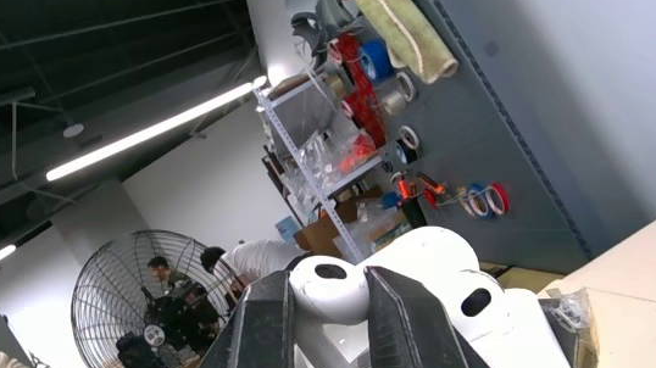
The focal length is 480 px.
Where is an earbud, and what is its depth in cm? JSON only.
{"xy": [328, 289], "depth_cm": 9.7}
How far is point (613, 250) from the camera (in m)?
0.66
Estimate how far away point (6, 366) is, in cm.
91.9
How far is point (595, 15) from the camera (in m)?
0.84
